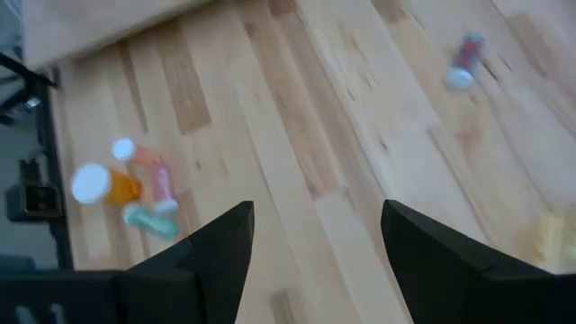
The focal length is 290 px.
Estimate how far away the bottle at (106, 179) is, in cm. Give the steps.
Actual size ≈ 4.0 cm
Opposite edges: (106, 201), (107, 167)
Apparent size = √((107 - 106)² + (201 - 167)²) = 34 px
Distance = focal length · actual size / apparent size = 290 · 4.0 / 34 = 34.1 cm
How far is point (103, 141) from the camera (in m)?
0.411
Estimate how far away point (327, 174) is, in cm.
34.7
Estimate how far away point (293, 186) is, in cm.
35.0
